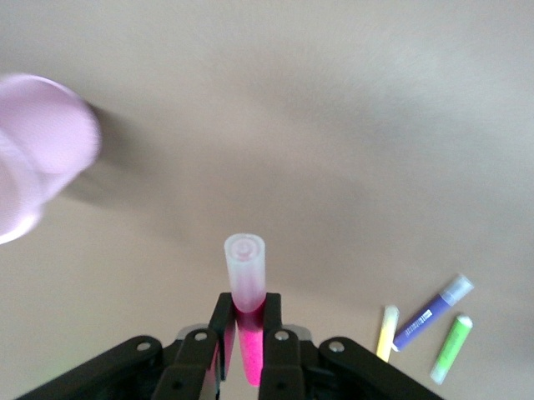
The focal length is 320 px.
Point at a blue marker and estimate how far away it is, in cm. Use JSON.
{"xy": [460, 287], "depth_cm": 37.3}
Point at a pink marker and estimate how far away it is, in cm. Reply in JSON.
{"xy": [244, 247], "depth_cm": 13.4}
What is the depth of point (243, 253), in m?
0.13
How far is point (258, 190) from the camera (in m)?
0.30
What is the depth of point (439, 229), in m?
0.33
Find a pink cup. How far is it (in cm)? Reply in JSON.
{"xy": [48, 127], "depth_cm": 25.1}
